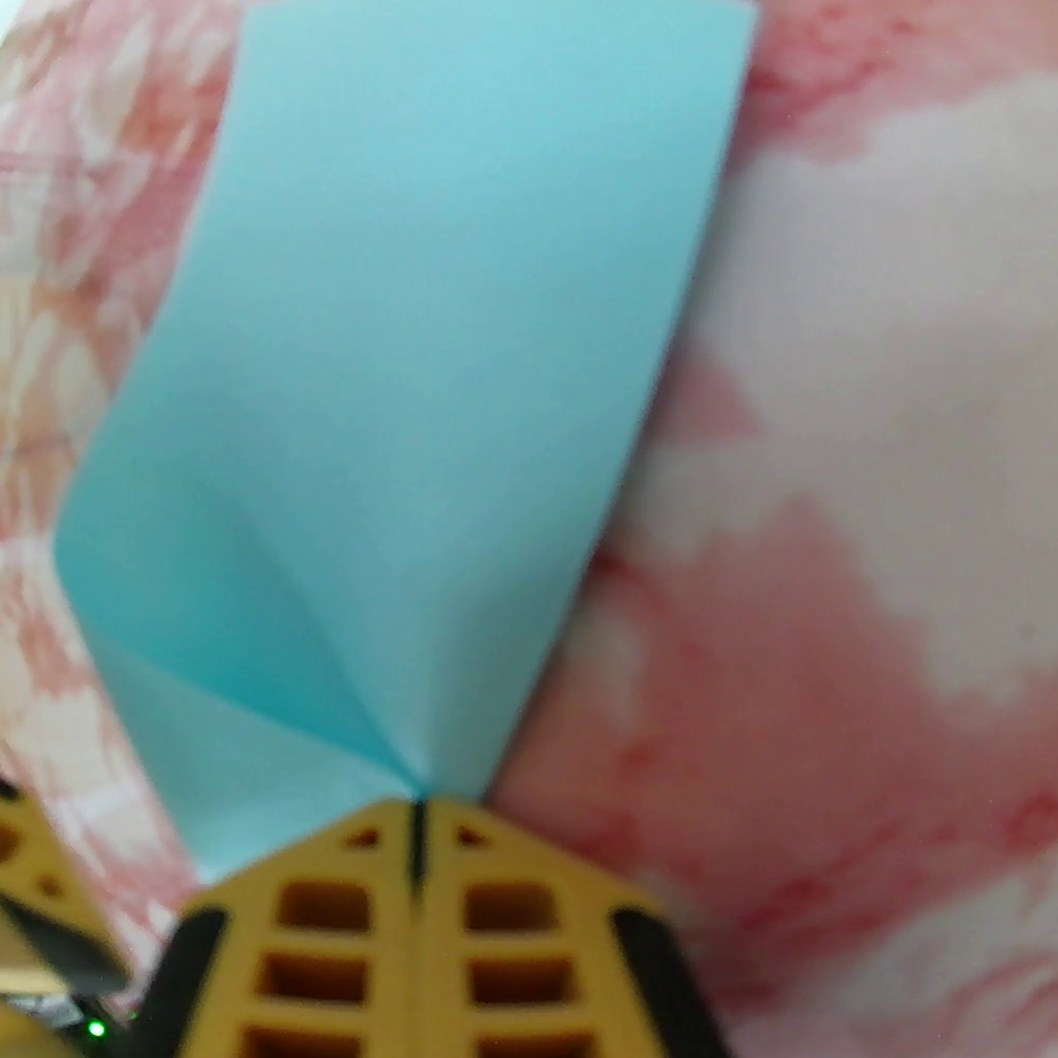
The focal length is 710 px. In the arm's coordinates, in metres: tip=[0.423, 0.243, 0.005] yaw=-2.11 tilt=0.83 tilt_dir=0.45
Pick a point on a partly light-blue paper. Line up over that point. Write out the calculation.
Partly light-blue paper: at (346, 483)
Spot straight below the gripper: (461, 838)
Offset right in the picture ≈ -0.014 m
Offset up in the picture ≈ 0.051 m
Picture right, in the arm's axes = (cos(yaw), sin(yaw)) = (cos(-2.11), sin(-2.11)) = (-0.513, -0.858)
Picture up, in the arm's axes = (-sin(yaw), cos(yaw)) = (0.858, -0.513)
Move = offset right * picture right + offset up * picture up = -0.014 * (-0.513, -0.858) + 0.051 * (0.858, -0.513) = (0.051, -0.014) m
Target = tip + move = (0.423, 0.243) + (0.051, -0.014) = (0.474, 0.229) m
Length of the move = sqrt(0.051^2 + (-0.014)^2) = 0.053 m
Lined up to begin with (within 0.02 m)? 0.053 >= 0.02, so no
